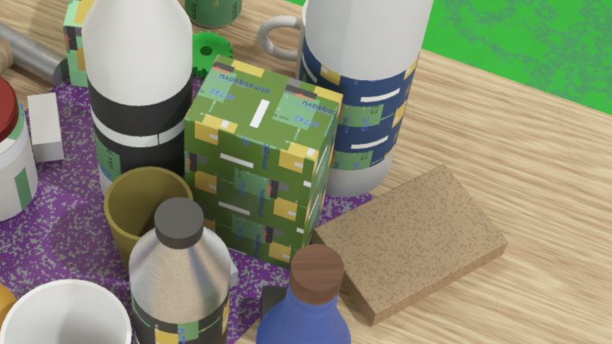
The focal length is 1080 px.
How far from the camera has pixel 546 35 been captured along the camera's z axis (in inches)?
87.70

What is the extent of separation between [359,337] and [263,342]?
18.5cm

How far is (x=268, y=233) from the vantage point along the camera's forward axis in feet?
2.73

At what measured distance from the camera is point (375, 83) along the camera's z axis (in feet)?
2.58

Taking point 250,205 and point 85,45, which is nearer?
point 85,45

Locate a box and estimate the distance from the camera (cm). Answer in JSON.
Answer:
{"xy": [260, 158], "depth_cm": 75.6}

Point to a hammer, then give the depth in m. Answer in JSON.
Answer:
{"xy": [8, 47], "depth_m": 0.941}

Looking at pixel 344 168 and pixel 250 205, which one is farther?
pixel 344 168

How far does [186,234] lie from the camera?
654 millimetres

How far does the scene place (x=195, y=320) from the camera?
0.71 m

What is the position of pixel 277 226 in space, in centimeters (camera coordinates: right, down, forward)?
(-2.2, 4.1, 81.9)

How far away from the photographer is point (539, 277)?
883mm

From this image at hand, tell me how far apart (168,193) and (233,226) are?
2.24 inches

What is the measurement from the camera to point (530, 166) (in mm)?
946

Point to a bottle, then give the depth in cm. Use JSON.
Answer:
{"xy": [180, 287], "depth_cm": 68.2}

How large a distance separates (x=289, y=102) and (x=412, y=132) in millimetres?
220

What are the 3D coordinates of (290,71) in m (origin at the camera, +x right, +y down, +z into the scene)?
(-0.014, -0.092, 0.985)

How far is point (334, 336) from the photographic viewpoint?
0.65 meters

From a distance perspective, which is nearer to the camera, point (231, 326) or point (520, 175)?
point (231, 326)

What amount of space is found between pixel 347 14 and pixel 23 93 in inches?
13.74
